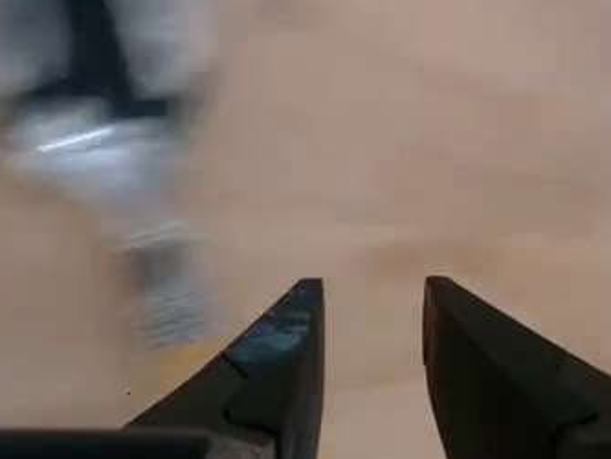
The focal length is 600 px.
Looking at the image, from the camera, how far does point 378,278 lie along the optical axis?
168 mm

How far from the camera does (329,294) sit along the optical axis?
161 mm

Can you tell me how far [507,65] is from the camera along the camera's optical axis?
0.178 meters

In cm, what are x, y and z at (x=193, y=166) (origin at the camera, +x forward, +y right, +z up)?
(13.7, -2.6, 1.5)

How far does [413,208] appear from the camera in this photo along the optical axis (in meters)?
0.170

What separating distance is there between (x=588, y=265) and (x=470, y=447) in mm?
155

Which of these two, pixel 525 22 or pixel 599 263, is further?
pixel 599 263

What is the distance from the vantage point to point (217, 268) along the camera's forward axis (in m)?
0.144

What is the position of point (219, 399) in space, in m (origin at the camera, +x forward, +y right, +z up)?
(0.063, -0.009, -0.018)

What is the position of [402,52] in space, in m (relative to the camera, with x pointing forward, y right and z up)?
(0.159, 0.026, 0.048)

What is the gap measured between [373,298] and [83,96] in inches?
3.63

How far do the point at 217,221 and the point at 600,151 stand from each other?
0.142m

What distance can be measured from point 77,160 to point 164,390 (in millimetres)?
57

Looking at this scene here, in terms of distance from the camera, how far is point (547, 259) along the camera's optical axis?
20.1cm

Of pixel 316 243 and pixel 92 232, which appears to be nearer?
pixel 92 232

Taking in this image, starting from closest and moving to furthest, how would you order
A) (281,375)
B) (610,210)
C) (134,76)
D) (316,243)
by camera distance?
(281,375) < (134,76) < (316,243) < (610,210)

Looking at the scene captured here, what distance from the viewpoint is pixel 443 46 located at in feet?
0.541

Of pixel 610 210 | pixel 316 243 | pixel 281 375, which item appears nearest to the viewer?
pixel 281 375

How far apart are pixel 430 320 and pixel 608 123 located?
0.149 meters

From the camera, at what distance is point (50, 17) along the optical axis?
0.383ft

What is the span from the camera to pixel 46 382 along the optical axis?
0.129 meters

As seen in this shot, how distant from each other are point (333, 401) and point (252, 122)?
0.080 meters

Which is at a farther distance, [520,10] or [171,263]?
[520,10]
